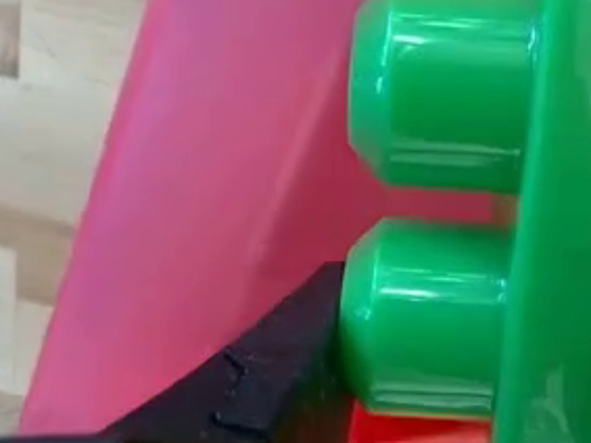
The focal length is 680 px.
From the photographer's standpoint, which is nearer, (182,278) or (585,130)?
(585,130)

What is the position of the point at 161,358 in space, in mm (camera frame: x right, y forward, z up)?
(-32, 178, -33)

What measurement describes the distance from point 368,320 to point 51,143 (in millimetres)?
113

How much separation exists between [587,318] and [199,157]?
10.0 centimetres

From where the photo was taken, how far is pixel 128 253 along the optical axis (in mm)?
170

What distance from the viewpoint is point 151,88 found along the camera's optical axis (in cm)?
15.4

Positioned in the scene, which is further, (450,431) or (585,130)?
(450,431)

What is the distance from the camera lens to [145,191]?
0.534ft

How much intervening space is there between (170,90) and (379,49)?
0.083 m

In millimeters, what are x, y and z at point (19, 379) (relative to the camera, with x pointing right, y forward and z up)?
(-72, 200, -42)

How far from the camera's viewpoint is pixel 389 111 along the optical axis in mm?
79

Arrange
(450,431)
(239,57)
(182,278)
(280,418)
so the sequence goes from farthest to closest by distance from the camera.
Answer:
1. (182,278)
2. (239,57)
3. (450,431)
4. (280,418)

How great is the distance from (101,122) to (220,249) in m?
0.040

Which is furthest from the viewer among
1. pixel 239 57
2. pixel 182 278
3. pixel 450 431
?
pixel 182 278

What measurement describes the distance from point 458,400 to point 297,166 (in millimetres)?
77

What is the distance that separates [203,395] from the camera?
68 millimetres

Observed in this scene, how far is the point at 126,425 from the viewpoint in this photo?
65mm

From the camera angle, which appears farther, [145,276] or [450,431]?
[145,276]

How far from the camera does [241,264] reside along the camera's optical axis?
16.2 cm

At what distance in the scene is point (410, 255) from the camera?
0.086 metres

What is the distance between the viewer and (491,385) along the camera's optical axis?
0.082 m

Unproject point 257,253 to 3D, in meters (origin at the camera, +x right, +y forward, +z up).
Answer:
(-0.008, 0.160, -0.007)
